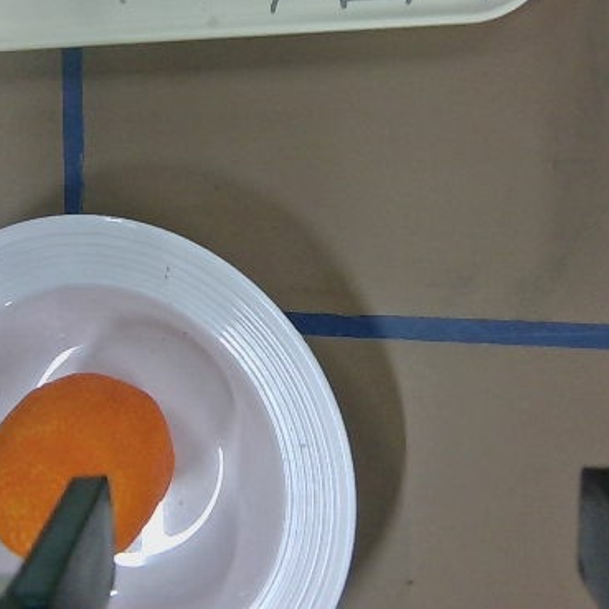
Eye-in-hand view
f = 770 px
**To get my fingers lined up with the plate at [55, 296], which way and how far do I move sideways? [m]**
0.11 m to the left.

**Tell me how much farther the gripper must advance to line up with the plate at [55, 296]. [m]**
~0.17 m.

